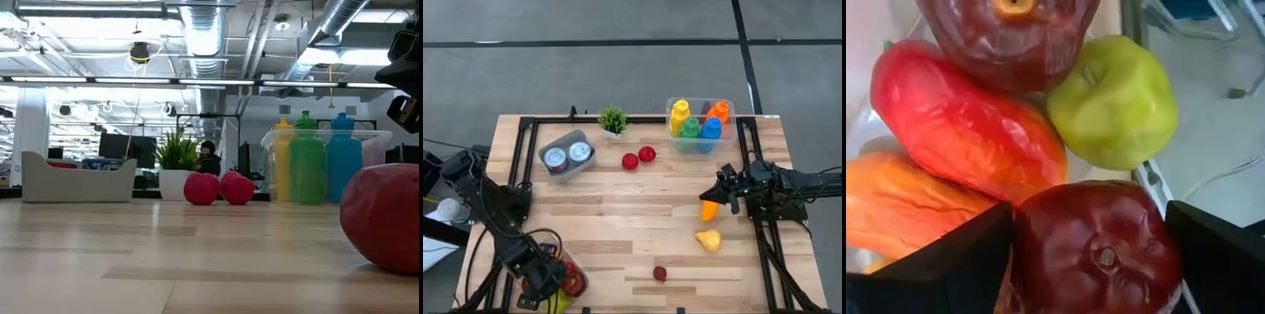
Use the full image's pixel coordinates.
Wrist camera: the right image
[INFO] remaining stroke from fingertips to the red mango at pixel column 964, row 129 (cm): 3.3
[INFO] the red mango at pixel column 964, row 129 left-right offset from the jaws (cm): left 5.8
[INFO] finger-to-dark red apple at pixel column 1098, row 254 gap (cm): 2.8
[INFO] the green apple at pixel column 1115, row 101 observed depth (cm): 13.5
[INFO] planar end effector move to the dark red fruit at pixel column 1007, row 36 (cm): left 3.3; up 6.3
